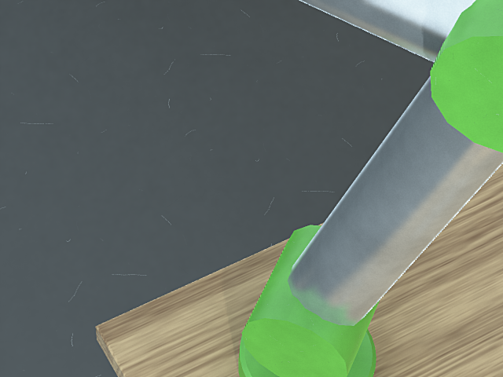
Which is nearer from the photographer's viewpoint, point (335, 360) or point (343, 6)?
point (343, 6)

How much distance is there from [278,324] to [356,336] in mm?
69

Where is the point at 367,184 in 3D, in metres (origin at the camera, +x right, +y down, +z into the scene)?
(0.084, -0.003, 0.892)

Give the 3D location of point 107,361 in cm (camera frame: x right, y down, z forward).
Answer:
(-24.4, 29.4, 208.9)

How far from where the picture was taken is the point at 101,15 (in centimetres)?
258.2

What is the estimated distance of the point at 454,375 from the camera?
117.1 centimetres

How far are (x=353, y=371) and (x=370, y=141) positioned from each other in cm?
131.7

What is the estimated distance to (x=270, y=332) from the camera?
3.399ft

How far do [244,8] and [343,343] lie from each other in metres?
1.676

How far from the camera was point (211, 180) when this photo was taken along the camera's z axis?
7.658ft

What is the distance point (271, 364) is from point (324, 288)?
125mm

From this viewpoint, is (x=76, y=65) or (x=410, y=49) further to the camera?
(x=76, y=65)

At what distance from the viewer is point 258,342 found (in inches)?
41.59

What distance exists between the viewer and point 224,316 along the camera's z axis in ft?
3.927

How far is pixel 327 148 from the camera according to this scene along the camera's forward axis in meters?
2.395

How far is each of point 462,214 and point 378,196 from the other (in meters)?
0.429

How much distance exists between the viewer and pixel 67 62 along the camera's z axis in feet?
8.190

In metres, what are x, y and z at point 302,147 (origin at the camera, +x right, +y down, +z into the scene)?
(0.100, -0.080, 2.394)

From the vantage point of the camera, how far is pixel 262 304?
1043 mm

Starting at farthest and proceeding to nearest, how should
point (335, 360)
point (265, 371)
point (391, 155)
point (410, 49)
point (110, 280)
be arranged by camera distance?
point (110, 280), point (265, 371), point (335, 360), point (391, 155), point (410, 49)

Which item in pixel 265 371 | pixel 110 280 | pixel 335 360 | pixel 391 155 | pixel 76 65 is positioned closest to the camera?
pixel 391 155

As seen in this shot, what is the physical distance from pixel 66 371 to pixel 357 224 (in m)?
1.255
